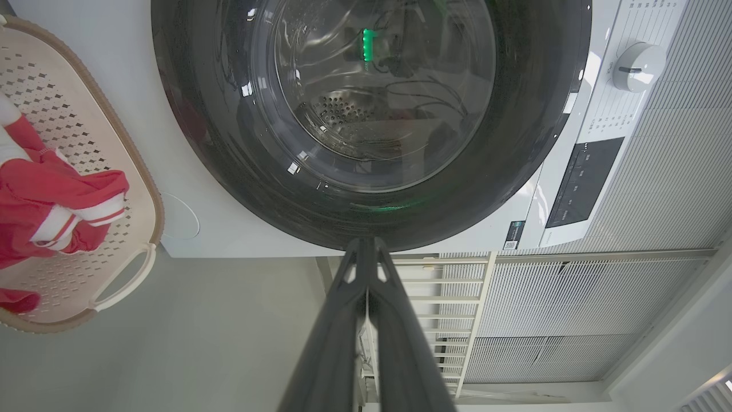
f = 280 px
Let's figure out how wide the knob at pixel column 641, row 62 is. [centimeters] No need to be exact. The knob at pixel column 641, row 62 measures 5cm across.
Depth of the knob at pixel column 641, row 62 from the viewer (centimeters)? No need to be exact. In this image, the depth of the knob at pixel column 641, row 62 is roughly 31cm.
